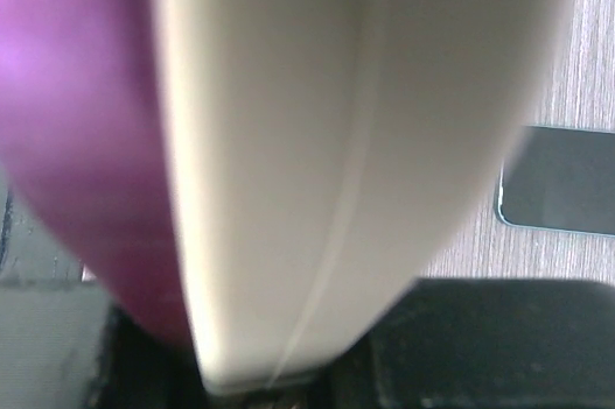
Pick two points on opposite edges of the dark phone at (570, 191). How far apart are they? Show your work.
Physical span ≈ 6.9 cm
Endpoints: (567, 230), (576, 130)
Span in the image = √((576 - 567)² + (230 - 130)²) = 100 px
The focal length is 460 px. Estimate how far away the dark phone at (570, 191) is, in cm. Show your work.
Distance = focal length × physical span / span in the image = 460 × 6.9 / 100 = 31.7 cm
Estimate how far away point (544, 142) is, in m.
0.31
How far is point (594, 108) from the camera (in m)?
0.32
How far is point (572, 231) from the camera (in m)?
0.31
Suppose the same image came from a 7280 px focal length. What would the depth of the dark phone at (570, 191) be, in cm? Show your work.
Distance = focal length × physical span / span in the image = 7280 × 6.9 / 100 = 502.3 cm
